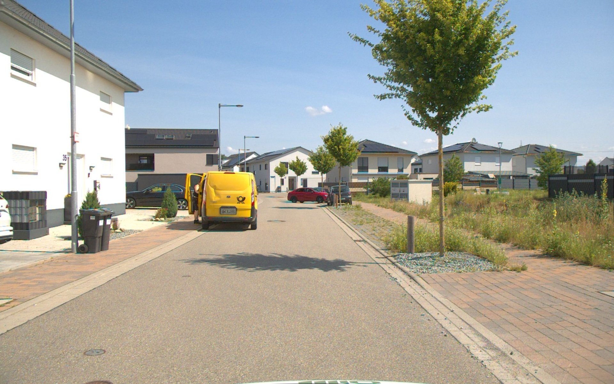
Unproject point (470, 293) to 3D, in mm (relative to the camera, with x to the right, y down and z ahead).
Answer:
(2326, 1471, 7584)

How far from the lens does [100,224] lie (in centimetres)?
1145

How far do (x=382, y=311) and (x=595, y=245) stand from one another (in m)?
5.30

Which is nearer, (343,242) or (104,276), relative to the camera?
(104,276)

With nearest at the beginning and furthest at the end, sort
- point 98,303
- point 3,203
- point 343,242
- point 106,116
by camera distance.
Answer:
point 98,303
point 3,203
point 343,242
point 106,116

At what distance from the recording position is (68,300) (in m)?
6.97

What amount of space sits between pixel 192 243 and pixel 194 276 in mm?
5433

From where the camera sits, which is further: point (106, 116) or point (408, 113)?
point (106, 116)

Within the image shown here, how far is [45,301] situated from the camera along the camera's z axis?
22.4ft

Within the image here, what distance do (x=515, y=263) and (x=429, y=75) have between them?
382cm

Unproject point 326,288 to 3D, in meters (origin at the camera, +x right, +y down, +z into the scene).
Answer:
(0.22, 1.48, 8.08)

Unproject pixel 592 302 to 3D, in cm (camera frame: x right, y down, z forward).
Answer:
(365, 141, 672)

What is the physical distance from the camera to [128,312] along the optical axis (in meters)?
6.40

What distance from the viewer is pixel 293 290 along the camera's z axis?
7850mm

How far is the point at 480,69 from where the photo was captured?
389 inches

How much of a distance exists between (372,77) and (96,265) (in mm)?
6527

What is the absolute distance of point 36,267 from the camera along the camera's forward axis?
9631 millimetres

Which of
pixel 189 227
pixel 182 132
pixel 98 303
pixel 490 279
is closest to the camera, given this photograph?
pixel 98 303

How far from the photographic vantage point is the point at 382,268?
1019cm

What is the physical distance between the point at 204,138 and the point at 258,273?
65.9 meters

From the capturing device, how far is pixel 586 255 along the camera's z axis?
980cm

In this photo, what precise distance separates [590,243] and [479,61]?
3.92m

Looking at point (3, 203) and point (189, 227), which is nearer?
point (3, 203)
